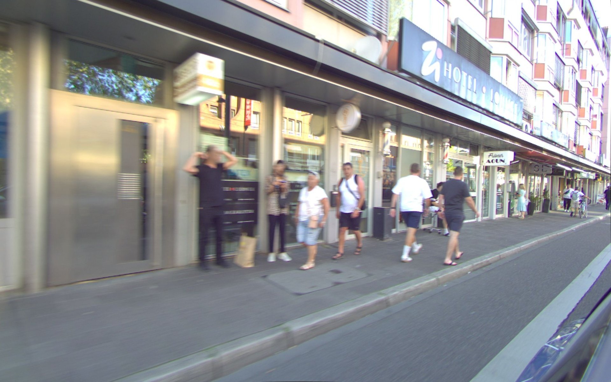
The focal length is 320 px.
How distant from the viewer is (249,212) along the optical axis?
18.4ft

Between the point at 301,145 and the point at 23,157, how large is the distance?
14.0 feet

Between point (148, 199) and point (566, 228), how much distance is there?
14116mm

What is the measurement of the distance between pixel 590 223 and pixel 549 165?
3.52 meters

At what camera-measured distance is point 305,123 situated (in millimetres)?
7449

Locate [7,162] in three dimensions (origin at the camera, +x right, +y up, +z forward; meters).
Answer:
(-3.35, 0.28, 3.61)

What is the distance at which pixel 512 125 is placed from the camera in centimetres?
1132

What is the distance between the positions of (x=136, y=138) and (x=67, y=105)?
0.84 meters

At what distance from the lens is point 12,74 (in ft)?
11.6

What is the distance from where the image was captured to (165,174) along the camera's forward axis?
15.2 ft

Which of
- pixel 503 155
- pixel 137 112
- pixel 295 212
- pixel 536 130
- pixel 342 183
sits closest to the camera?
pixel 137 112

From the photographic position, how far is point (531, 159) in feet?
55.2

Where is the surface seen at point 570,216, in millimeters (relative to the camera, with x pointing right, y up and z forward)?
(13504, -1427, 15871)

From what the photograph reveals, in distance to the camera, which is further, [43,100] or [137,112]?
[137,112]

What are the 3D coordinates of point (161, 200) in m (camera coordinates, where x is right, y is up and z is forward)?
(-2.03, -0.18, 4.58)

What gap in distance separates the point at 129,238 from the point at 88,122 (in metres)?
1.52

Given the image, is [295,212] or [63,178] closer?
[63,178]

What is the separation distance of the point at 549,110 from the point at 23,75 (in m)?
21.8

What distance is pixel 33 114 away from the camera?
11.7 ft

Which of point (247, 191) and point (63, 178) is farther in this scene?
point (247, 191)

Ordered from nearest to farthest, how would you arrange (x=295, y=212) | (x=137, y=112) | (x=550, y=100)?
(x=137, y=112) → (x=295, y=212) → (x=550, y=100)

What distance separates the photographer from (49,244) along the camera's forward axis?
3757 mm

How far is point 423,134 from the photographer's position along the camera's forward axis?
9.57 metres
